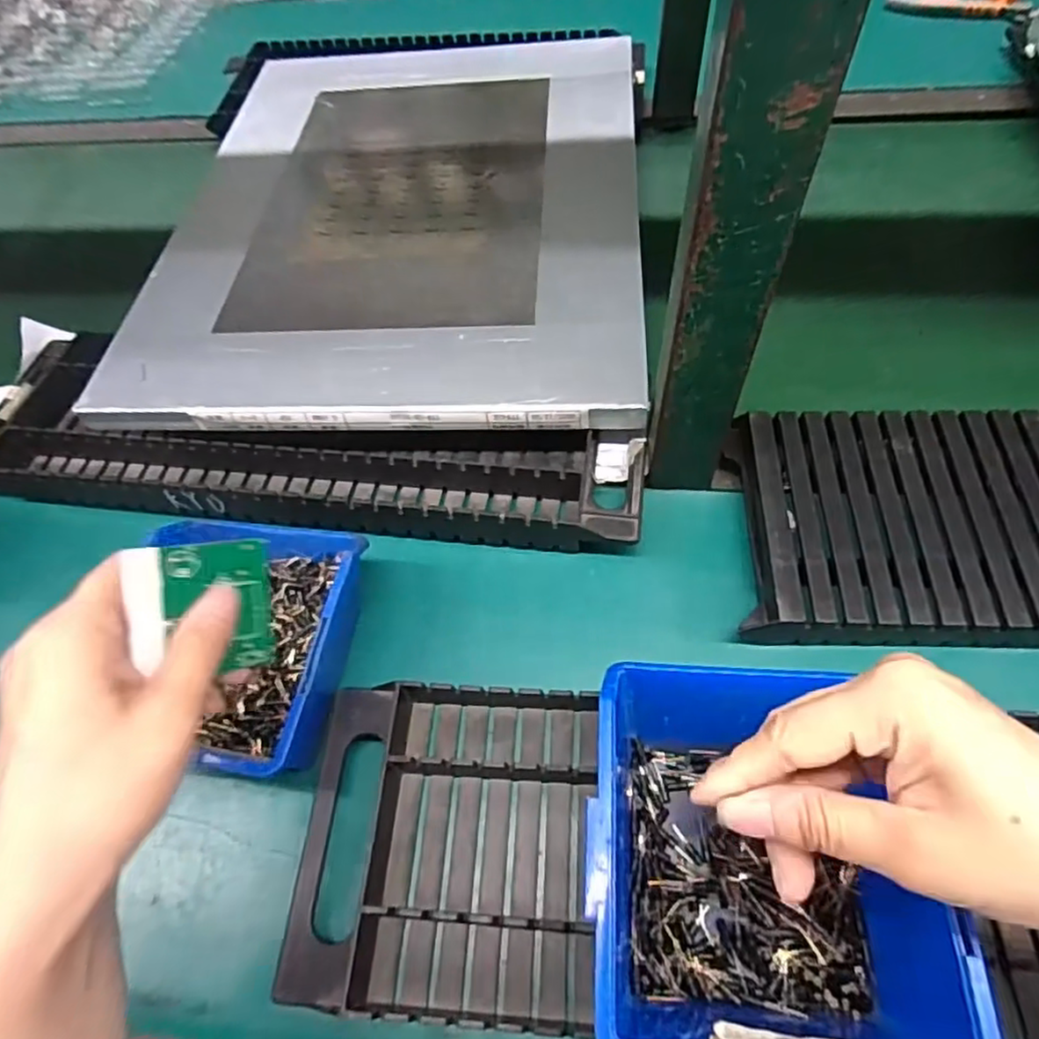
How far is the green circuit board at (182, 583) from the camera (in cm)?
24.9
